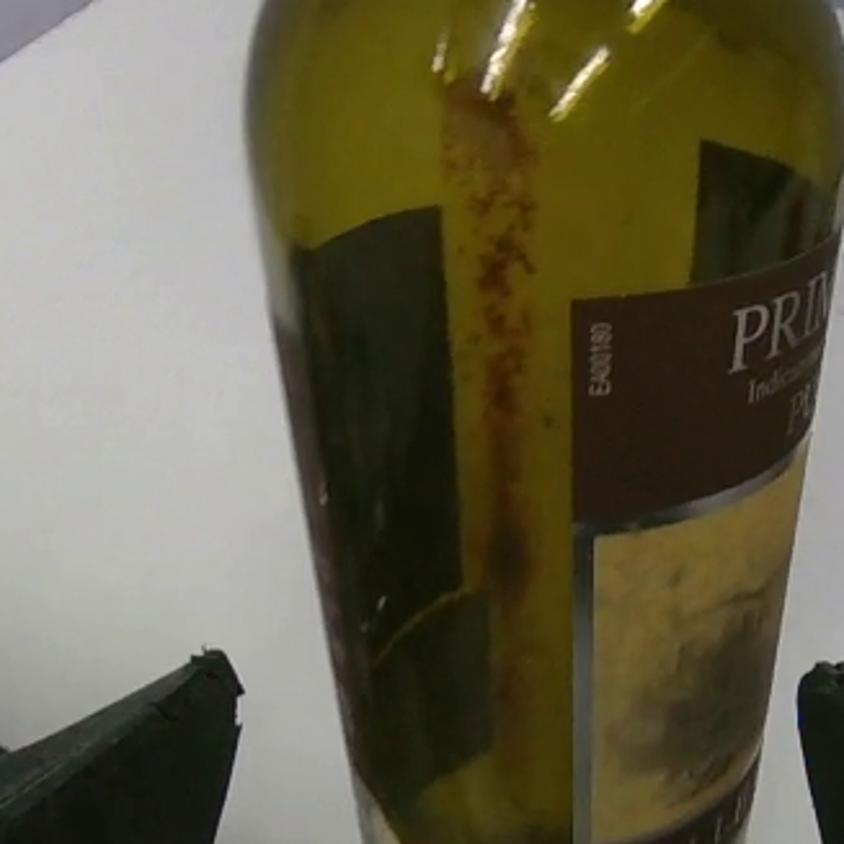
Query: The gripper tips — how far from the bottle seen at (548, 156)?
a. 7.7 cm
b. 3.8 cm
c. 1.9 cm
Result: a
